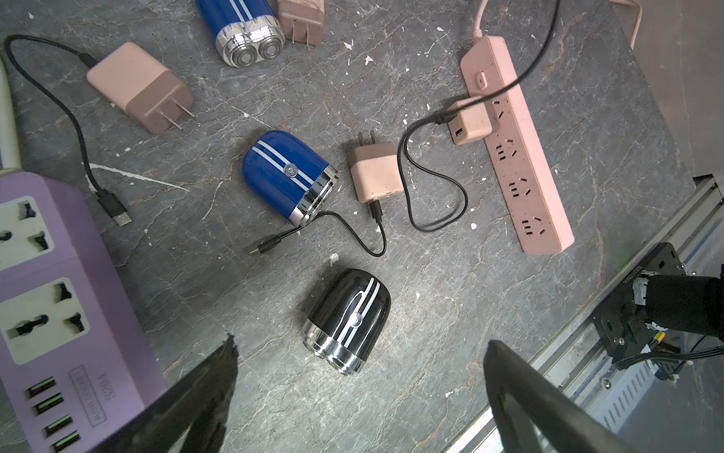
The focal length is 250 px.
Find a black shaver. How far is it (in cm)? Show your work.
Position in the image: (345, 321)
Opposite edges: (321, 299), (376, 338)
Size in pixels = sqrt((376 - 321)^2 + (338 - 299)^2) = 67 px
Physical size: about 5.3 cm
Depth = focal length * physical size / size in pixels = 250 * 5.3 / 67 = 19.8 cm
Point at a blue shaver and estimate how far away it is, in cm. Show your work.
Position in the image: (290, 176)
Opposite edges: (251, 147), (322, 202)
Size in pixels = sqrt((322 - 251)^2 + (202 - 147)^2) = 90 px
Physical size: about 6.6 cm
Depth = focal length * physical size / size in pixels = 250 * 6.6 / 90 = 18.3 cm
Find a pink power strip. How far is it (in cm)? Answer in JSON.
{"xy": [514, 147], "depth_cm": 27.2}
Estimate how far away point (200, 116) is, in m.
0.21
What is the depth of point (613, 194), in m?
0.36
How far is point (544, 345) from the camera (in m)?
0.29
